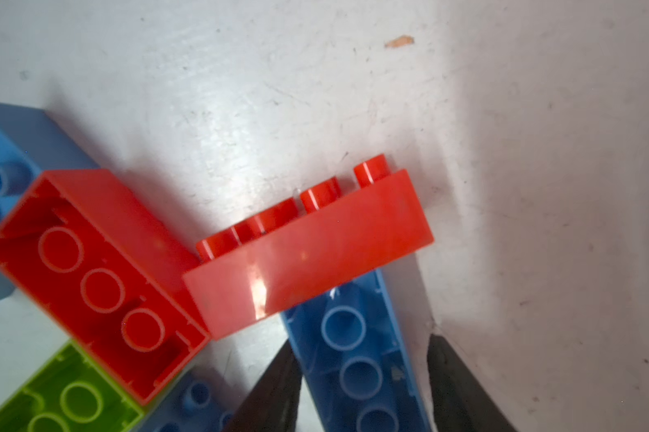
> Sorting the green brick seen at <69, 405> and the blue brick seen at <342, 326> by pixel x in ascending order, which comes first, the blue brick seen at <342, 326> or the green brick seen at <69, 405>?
the green brick
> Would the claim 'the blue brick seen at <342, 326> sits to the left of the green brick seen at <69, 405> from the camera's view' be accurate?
no
